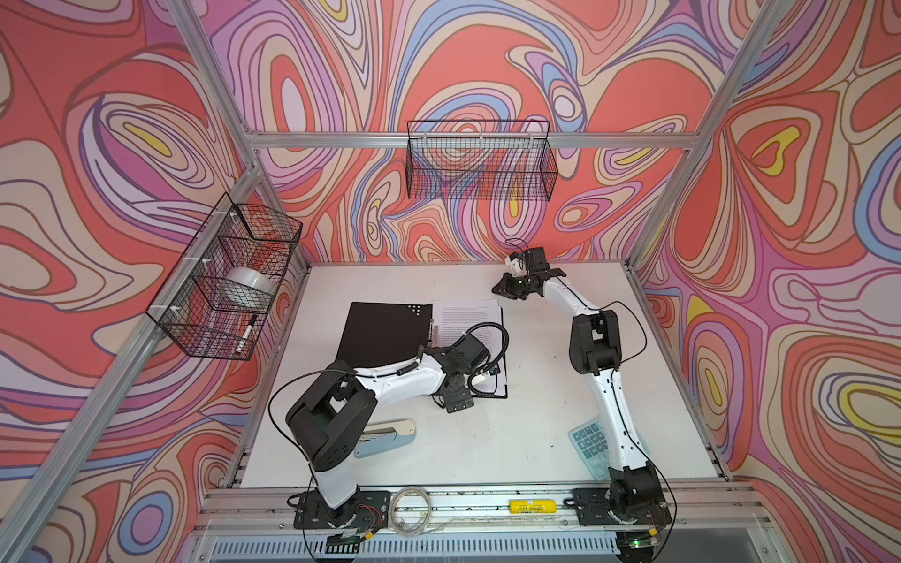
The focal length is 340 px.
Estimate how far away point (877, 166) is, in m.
0.544
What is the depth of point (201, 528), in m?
0.733
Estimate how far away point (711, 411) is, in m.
0.905
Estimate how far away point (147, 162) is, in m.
0.632
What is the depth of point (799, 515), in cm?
67.3
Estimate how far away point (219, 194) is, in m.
0.792
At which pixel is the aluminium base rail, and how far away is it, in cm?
(706, 507), 76.7 cm
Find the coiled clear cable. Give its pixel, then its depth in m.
(393, 519), 0.732 m
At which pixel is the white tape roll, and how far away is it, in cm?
(250, 276), 75.4 cm
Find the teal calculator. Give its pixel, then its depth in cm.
(589, 438), 83.4 cm
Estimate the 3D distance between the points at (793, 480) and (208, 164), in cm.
141.5
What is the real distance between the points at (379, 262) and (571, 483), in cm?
90.8
